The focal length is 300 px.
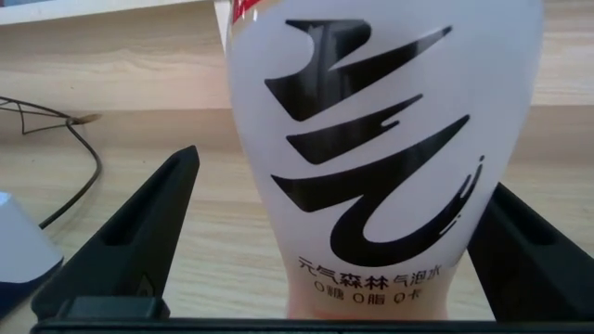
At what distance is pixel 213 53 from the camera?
0.418 meters

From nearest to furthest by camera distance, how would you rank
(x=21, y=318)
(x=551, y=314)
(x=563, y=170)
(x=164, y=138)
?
1. (x=551, y=314)
2. (x=21, y=318)
3. (x=563, y=170)
4. (x=164, y=138)

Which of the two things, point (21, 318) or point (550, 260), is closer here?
point (550, 260)

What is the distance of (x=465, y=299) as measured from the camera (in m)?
0.166

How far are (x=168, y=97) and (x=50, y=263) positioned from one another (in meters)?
0.328

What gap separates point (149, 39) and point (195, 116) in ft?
0.408

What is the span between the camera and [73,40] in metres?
0.470

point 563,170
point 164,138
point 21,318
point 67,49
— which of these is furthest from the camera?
point 67,49

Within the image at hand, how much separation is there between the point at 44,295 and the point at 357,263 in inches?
2.65

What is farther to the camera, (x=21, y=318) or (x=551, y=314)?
(x=21, y=318)

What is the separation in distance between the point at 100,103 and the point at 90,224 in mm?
351

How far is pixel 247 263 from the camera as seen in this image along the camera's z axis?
205 mm

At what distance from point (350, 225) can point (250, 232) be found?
0.568 ft

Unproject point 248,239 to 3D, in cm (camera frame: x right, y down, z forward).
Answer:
(-3.4, 5.4, 22.3)

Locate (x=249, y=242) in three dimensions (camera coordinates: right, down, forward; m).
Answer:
(-0.033, 0.056, 0.221)

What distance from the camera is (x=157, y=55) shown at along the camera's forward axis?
1.456 feet

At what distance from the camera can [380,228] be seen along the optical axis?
0.067m

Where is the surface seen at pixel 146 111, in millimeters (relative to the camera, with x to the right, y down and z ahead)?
(-246, -90, 501)

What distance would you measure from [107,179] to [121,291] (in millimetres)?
312

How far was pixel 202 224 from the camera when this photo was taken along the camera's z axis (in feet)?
0.803

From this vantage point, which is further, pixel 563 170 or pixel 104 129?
pixel 104 129

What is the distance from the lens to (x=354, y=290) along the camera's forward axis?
7.7 centimetres

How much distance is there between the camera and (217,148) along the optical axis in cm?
35.6
